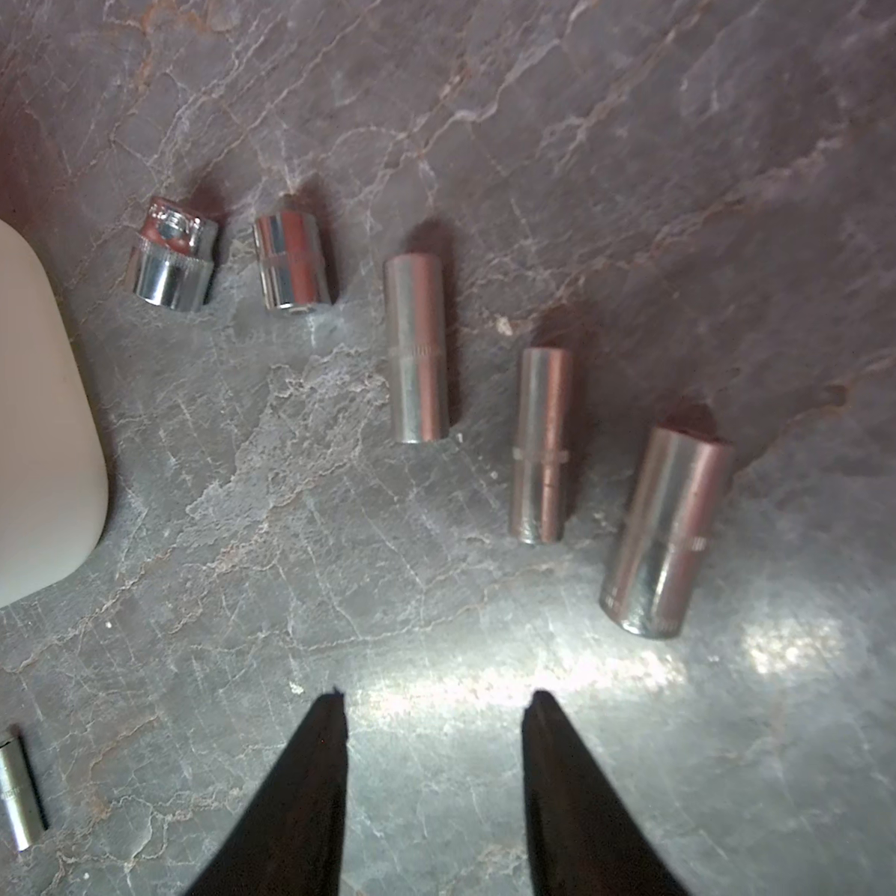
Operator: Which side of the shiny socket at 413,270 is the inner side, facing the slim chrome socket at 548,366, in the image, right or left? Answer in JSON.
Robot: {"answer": "right"}
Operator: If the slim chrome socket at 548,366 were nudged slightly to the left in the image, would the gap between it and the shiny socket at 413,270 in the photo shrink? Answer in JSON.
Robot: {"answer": "yes"}
